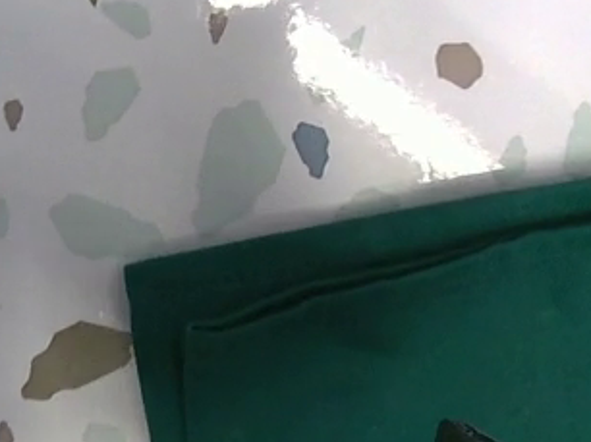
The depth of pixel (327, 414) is 0.17 meters.
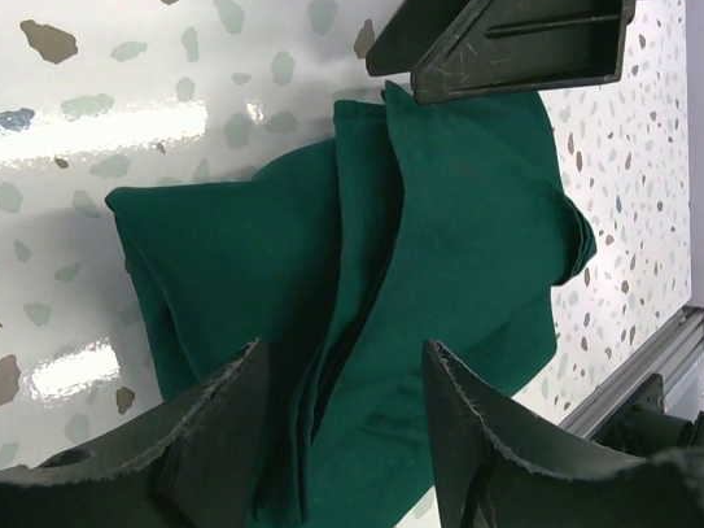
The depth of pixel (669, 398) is 0.68 meters.
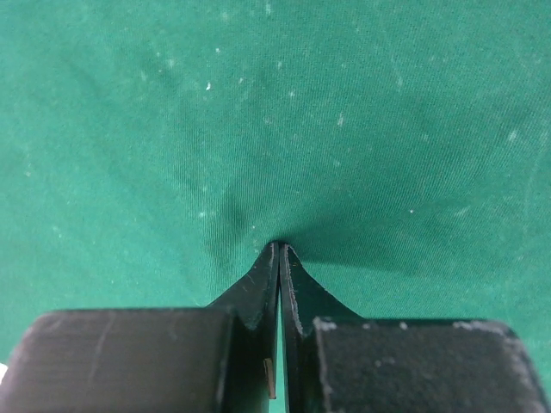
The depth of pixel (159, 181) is 0.14 meters.
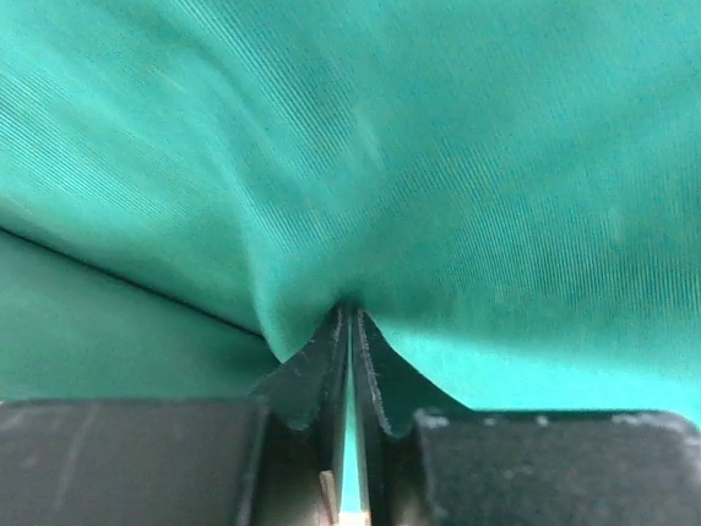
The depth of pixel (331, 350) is 0.11 meters.
